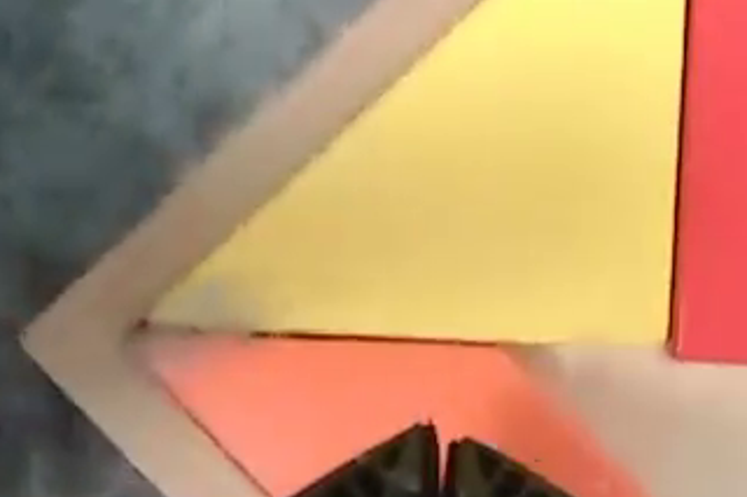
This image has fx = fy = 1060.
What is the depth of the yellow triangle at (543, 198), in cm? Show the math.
True size ≈ 4.8 cm
Edges: (416, 62), (666, 330)
Size in pixels = √((666 − 416)² + (330 − 62)²) = 367 px
Distance from the camera = focal length × true size / size in pixels = 1060 × 4.8 / 367 = 13.9 cm
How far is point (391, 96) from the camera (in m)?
0.140
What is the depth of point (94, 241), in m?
0.149
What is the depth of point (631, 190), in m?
0.140
